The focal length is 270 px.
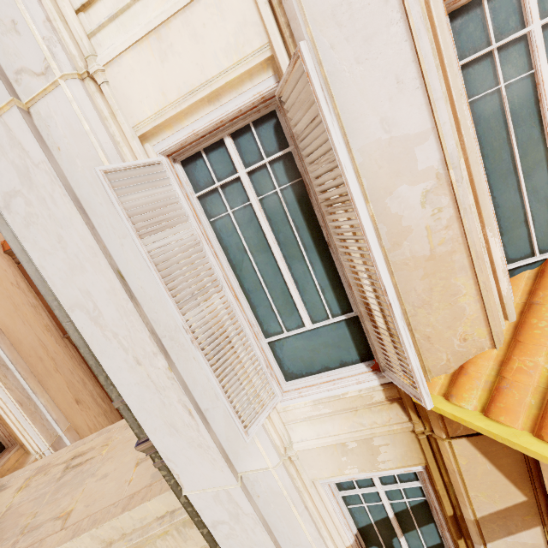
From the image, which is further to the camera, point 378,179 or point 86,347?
point 86,347

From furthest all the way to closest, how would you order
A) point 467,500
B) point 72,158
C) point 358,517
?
point 358,517 > point 467,500 > point 72,158

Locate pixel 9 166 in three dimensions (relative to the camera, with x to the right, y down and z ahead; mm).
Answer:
(-2086, -849, 2164)

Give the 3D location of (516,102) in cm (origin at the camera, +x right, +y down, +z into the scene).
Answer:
(175, -124, 197)

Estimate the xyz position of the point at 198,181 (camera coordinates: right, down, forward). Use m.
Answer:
(-0.70, -0.85, 2.52)

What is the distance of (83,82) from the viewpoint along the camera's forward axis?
2078 mm

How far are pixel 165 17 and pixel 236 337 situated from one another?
2525 millimetres

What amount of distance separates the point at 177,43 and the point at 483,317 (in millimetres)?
2979

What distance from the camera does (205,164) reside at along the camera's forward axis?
2467mm

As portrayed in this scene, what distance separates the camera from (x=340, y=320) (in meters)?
2.71

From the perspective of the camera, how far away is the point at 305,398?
284 cm

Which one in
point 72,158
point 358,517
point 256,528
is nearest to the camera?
point 72,158

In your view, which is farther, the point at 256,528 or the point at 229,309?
the point at 256,528

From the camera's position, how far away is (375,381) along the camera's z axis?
2645mm

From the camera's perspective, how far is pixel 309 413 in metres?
2.88

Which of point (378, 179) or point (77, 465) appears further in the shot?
point (77, 465)

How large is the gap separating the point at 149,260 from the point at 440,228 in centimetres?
213

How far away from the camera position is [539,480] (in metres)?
2.41

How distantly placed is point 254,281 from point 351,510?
3.24 m

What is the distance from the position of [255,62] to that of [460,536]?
15.9 feet

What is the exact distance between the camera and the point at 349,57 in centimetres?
169

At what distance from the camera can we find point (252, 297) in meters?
2.79

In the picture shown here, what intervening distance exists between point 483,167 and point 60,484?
7.40 meters
